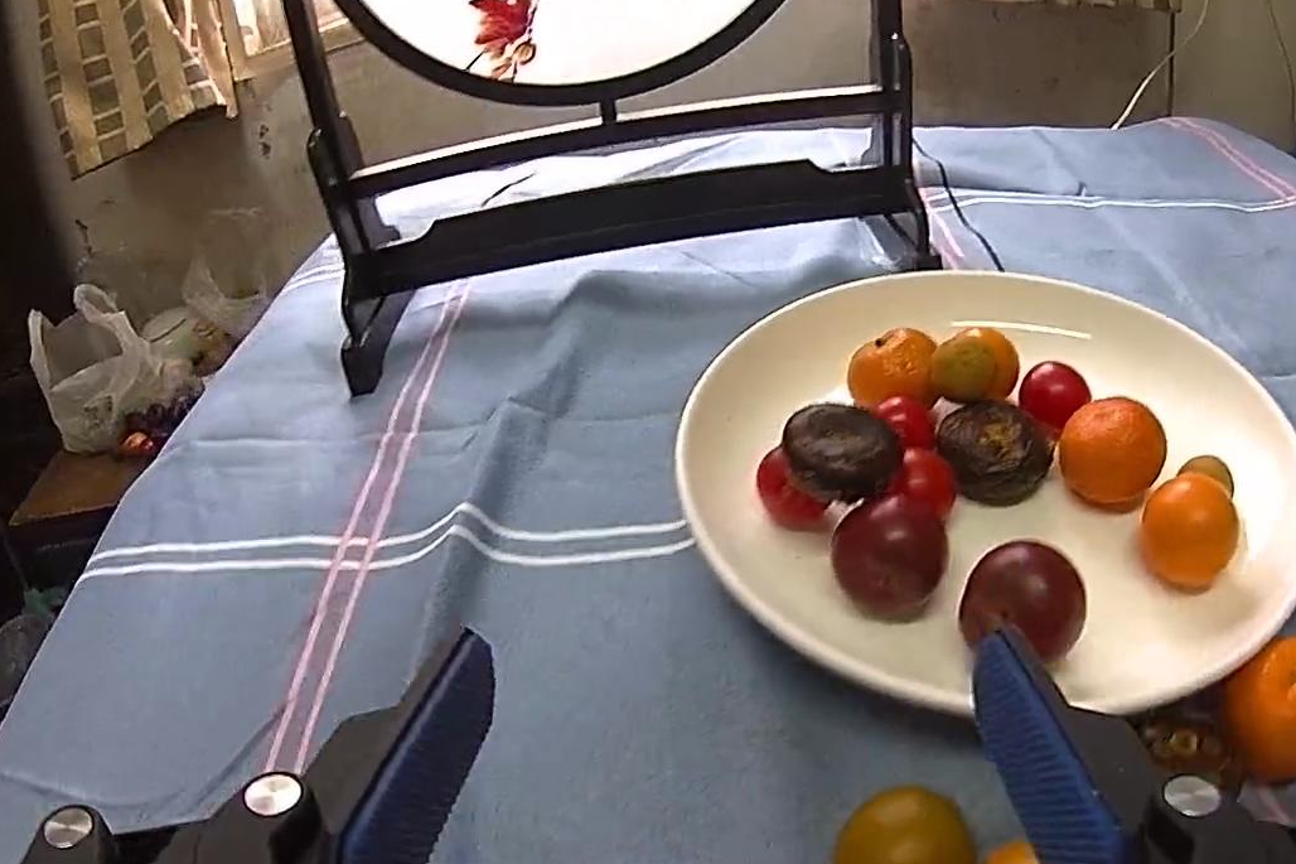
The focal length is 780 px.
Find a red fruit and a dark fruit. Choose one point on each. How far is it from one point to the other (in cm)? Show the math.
Red fruit: at (788, 502), depth ~ 27.6 cm
Dark fruit: at (885, 542), depth ~ 23.7 cm
Difference in the image plane ~ 2.9 cm
Depth difference = 27.6 - 23.7 = 3.9 cm
Total distance = sqrt(difference in the image plane**2 + depth difference**2) = sqrt(2.9**2 + 3.9**2) = 4.9 cm
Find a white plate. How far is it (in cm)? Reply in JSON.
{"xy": [1152, 645], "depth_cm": 22.9}
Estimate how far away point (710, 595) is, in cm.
27.8
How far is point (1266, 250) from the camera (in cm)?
45.2
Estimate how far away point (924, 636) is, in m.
0.246
